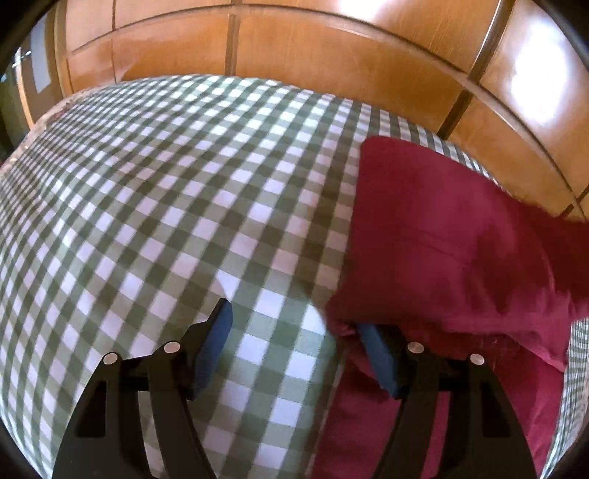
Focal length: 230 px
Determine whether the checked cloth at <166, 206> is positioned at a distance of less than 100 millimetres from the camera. no
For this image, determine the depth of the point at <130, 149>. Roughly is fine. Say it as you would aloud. one hundred eighty-six millimetres
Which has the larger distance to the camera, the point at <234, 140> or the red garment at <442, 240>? the point at <234, 140>
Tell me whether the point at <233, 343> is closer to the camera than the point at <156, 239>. yes
